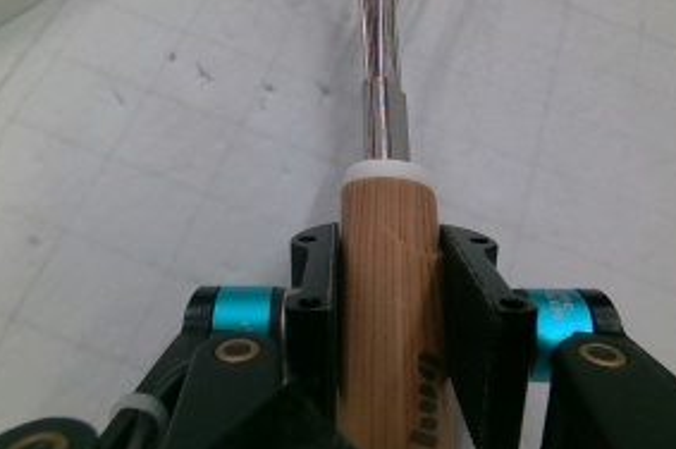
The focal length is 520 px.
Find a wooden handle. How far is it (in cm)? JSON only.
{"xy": [392, 404], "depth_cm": 7.7}
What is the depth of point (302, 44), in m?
0.14
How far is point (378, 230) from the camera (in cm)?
8.8
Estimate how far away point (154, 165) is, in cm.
11.8
